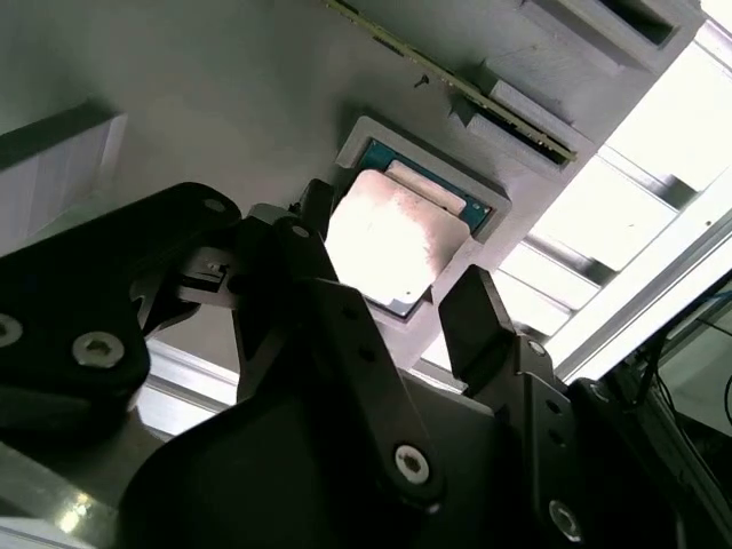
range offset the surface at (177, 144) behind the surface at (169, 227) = 6 cm
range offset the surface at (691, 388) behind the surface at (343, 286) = 105 cm
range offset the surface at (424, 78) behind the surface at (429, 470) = 8 cm
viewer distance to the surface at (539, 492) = 7 cm
